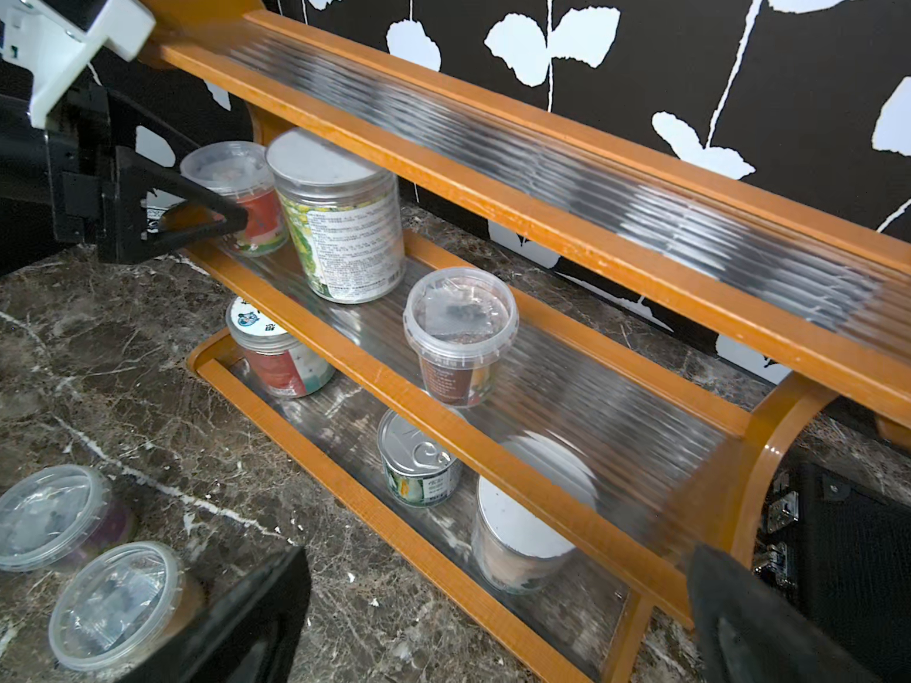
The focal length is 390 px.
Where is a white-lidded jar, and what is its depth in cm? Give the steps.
Pixel: (340, 197)
Edges: (289, 228), (398, 193)
Apparent span = sqrt((398 - 289)^2 + (228 - 193)^2) = 114 px
Real span ≈ 7.9 cm
Depth = focal length * real span / apparent span = 390 * 7.9 / 114 = 27.0 cm
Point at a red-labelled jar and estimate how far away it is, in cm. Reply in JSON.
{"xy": [293, 371], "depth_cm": 38.9}
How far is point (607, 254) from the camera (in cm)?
15.7
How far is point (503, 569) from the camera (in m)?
0.287
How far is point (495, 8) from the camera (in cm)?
47.5
